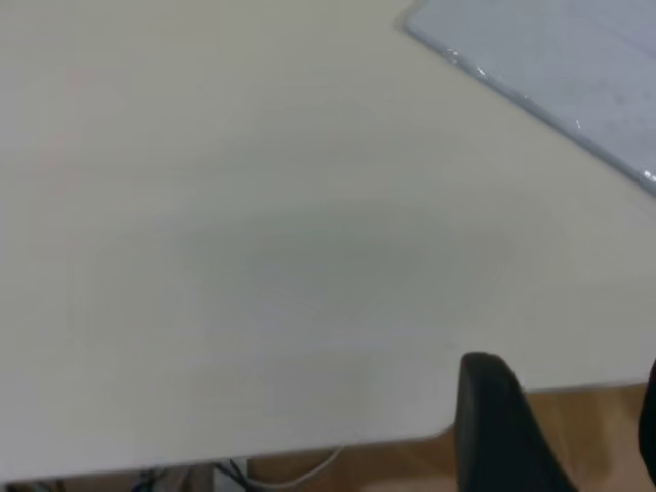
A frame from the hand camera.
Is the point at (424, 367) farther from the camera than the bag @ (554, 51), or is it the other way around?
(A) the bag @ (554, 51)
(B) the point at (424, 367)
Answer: (A)
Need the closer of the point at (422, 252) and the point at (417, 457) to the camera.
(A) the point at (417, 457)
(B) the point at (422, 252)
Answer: (B)
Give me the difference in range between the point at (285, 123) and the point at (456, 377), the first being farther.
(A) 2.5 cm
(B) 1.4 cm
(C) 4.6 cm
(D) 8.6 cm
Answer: (D)
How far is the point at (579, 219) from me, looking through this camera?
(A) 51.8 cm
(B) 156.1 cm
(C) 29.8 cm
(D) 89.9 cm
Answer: (A)
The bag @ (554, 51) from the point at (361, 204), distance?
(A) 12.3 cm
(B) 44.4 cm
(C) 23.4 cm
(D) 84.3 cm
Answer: (C)
